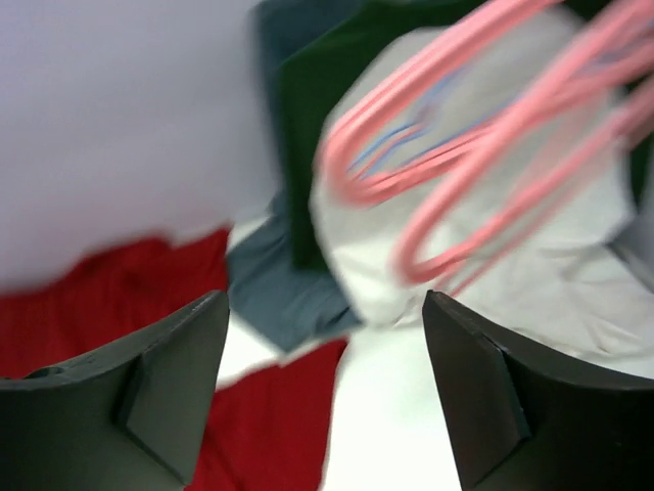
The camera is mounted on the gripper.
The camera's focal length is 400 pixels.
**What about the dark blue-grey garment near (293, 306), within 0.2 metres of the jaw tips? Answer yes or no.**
No

